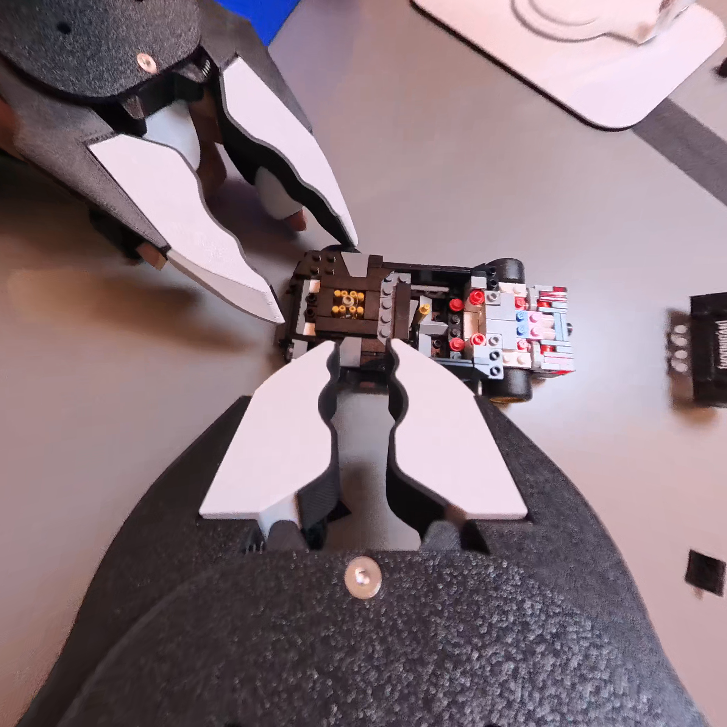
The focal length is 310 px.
**please estimate depth for the surface at (x=686, y=554)
I need it in cm.**
15.6

**what depth is the surface at (x=145, y=83) at
I need it in cm.**
11.6

**Report the depth value at the surface at (x=449, y=206). I need it in cm.**
21.0

**Need to know if the surface at (x=129, y=334) is further from the camera than the surface at (x=345, y=347). Write 1 for yes and 0 for no.**
1

